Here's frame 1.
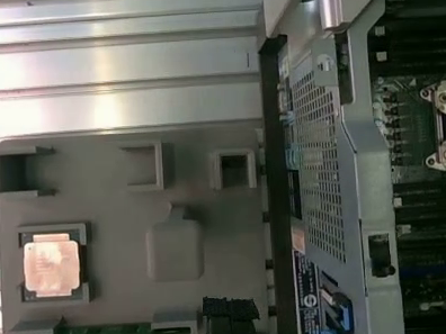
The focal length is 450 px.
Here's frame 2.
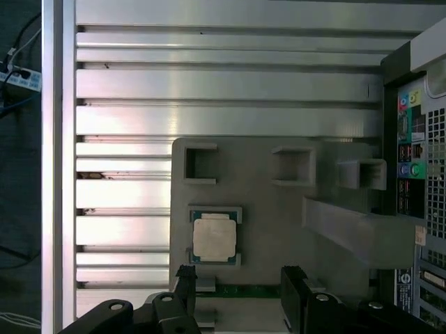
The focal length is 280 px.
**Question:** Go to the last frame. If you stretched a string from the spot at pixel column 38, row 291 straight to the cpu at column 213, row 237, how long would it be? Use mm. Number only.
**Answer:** 1177

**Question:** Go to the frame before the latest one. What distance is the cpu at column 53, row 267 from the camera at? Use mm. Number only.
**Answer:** 346

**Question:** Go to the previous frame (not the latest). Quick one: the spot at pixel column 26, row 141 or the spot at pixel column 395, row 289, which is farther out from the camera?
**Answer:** spot at pixel column 26, row 141

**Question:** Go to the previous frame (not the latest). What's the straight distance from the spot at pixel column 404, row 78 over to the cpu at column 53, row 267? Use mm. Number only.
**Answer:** 320

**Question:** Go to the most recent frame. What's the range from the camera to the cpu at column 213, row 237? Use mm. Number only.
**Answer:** 278

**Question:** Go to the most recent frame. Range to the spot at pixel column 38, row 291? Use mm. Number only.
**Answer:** 1097

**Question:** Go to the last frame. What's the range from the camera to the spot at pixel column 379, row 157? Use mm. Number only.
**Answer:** 299

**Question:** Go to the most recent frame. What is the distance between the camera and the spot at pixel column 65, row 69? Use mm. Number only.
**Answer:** 294

